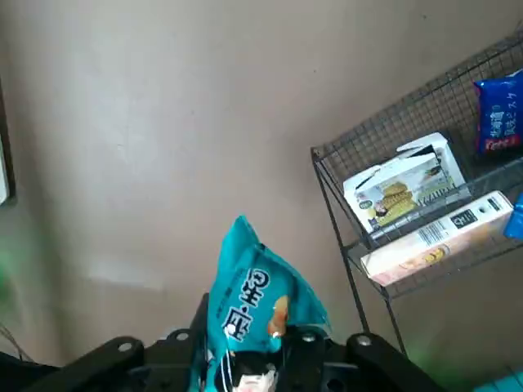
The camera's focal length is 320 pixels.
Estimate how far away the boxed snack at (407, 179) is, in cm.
43.8
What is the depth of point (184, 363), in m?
0.092
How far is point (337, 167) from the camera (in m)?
0.512
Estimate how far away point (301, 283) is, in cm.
12.3
